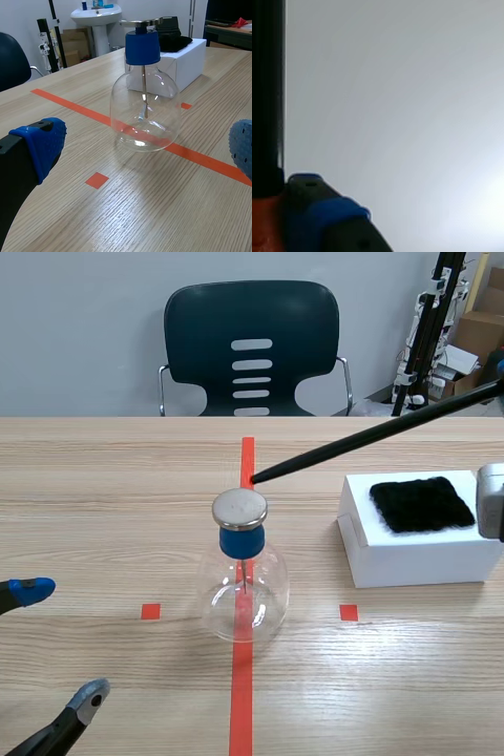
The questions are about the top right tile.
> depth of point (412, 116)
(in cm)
Around 149.1 cm.
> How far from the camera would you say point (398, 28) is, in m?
Close to 1.257 m.
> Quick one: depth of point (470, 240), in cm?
The camera is 200.4 cm from point (470, 240).
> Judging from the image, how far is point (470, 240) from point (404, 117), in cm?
Around 77.9 cm, point to point.
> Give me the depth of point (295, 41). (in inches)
Maybe 51.1 in.
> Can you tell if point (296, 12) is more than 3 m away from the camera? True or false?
false
